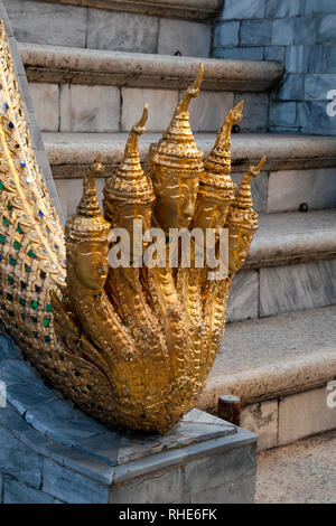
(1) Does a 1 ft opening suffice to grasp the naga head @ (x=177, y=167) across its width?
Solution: yes
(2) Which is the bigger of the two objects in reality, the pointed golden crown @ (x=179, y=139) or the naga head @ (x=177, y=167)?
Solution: the naga head
